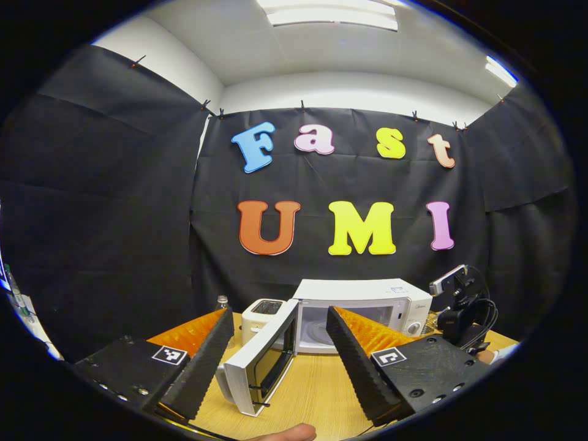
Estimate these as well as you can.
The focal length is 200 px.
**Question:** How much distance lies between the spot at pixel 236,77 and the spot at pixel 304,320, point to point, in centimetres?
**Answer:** 239

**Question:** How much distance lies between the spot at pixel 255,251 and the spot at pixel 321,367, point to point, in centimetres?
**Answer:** 64

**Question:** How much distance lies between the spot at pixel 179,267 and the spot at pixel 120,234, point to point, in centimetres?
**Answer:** 35

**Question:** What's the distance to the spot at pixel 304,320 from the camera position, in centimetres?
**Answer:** 45

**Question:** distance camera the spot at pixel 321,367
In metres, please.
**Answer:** 0.39

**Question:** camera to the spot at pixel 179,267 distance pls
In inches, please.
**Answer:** 31

